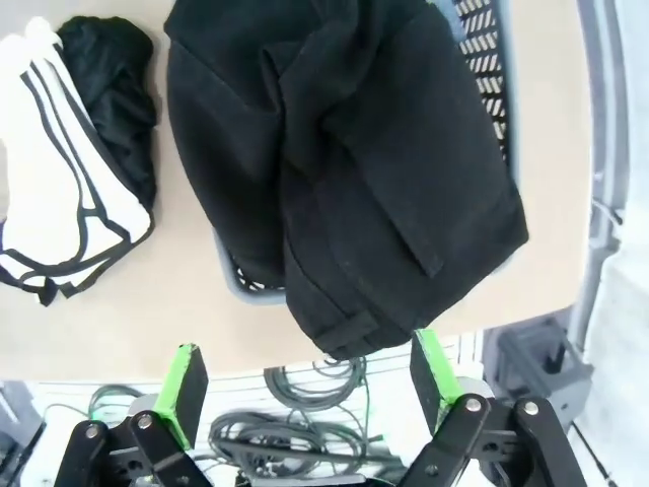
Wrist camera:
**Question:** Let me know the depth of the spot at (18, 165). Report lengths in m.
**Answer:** 0.296

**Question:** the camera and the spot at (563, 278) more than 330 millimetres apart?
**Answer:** Yep.

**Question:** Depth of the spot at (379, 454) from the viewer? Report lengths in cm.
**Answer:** 70.7

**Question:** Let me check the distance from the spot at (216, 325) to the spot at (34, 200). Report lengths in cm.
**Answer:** 25.9

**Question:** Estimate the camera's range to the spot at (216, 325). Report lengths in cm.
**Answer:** 42.9

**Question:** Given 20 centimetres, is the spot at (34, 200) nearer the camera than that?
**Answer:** Nope.

